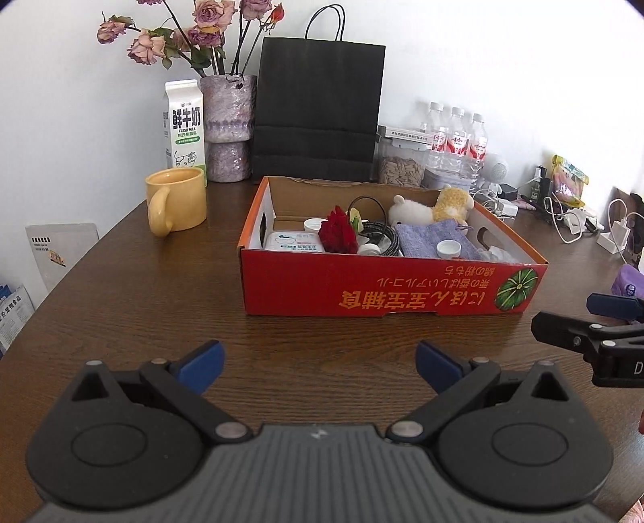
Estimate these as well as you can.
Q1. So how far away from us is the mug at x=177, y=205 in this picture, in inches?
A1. The mug at x=177, y=205 sits 15.2 inches from the camera.

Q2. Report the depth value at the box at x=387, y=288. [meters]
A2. The camera sees the box at x=387, y=288 at a depth of 0.262 meters.

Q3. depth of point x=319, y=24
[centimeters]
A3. The depth of point x=319, y=24 is 51.9 centimeters.

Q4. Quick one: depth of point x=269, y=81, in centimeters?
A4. From the lens, point x=269, y=81 is about 51.5 centimeters away.

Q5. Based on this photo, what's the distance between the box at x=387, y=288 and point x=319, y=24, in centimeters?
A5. The 3D distance between the box at x=387, y=288 and point x=319, y=24 comes to 63.3 centimeters.

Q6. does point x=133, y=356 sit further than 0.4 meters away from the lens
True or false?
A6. false

